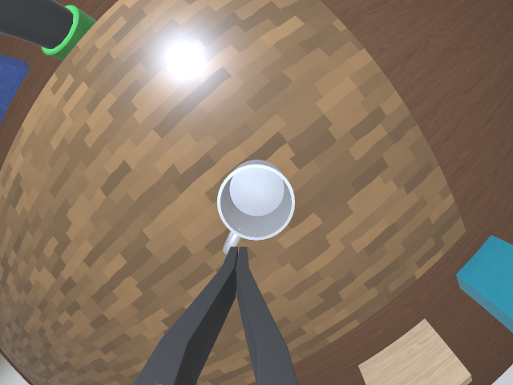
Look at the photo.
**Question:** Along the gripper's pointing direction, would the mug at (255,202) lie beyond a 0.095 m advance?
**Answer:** yes

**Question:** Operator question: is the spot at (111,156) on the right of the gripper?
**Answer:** no

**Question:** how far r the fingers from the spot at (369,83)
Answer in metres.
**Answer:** About 0.273 m from the spot at (369,83).

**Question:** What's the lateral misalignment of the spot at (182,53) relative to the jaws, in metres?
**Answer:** Probably 0.085 m left.

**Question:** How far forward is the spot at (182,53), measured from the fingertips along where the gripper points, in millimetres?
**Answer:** Something like 176 mm.

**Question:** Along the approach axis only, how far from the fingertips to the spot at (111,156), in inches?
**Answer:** Approx. 6.8 in.

